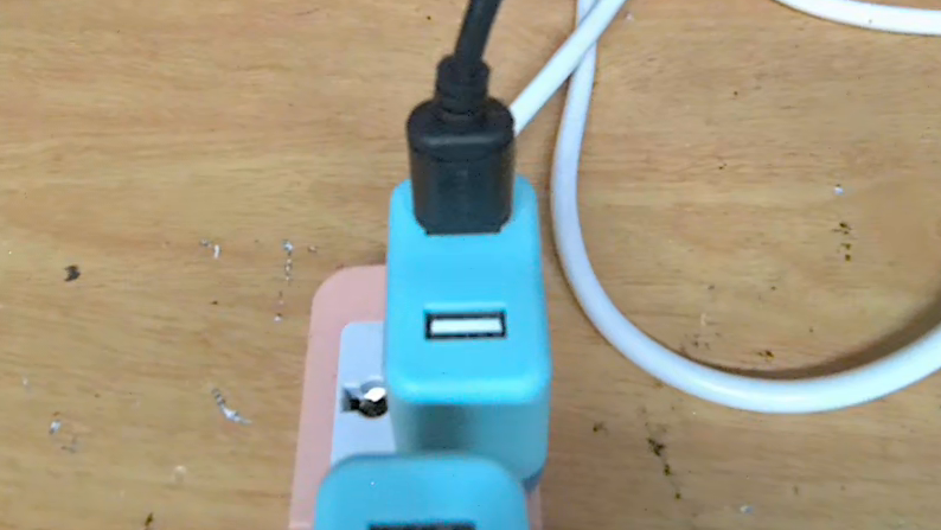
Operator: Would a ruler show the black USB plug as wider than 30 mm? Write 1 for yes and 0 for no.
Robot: 0
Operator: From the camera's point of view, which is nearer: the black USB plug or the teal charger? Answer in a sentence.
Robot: Of the black USB plug and the teal charger, nearest the camera position is the teal charger.
